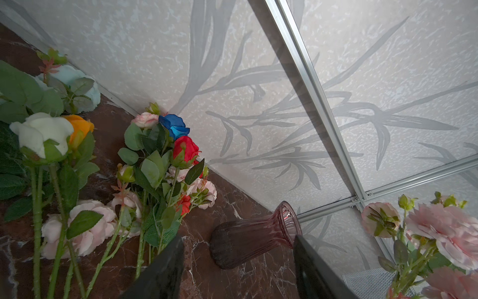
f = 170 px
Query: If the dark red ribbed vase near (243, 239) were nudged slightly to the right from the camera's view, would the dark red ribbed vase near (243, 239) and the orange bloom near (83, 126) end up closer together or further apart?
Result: further apart
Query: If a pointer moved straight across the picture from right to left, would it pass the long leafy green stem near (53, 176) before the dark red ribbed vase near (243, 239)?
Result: no
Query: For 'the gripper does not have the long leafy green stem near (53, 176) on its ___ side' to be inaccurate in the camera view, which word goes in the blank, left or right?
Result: left
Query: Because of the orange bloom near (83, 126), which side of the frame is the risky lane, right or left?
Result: left
